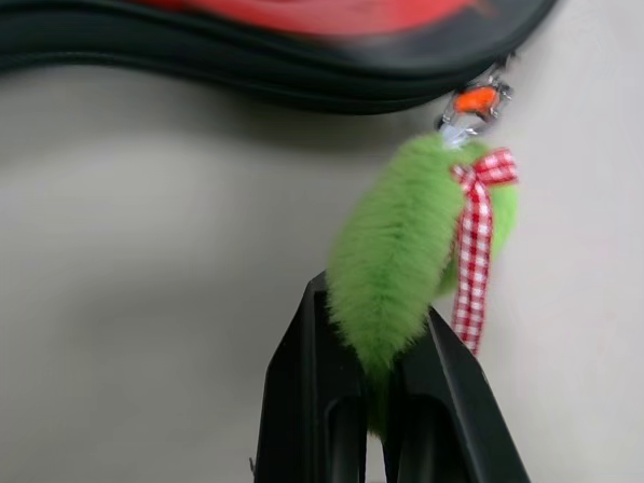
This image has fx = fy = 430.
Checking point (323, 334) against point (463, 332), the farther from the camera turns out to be point (463, 332).
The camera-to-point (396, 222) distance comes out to 7 cm.
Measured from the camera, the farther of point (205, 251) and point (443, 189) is point (205, 251).
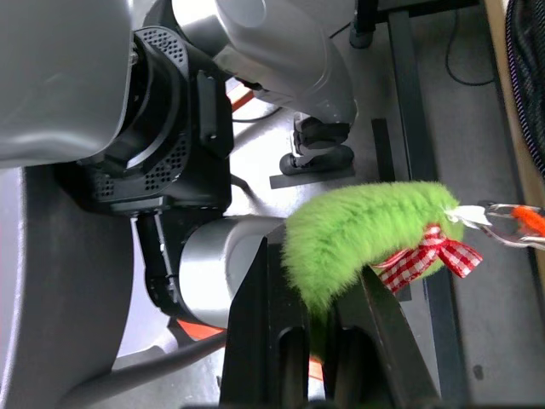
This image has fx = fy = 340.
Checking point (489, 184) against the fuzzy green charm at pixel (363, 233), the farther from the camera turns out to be point (489, 184).
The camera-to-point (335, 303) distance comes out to 7 cm.
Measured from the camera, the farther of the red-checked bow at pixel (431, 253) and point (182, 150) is point (182, 150).
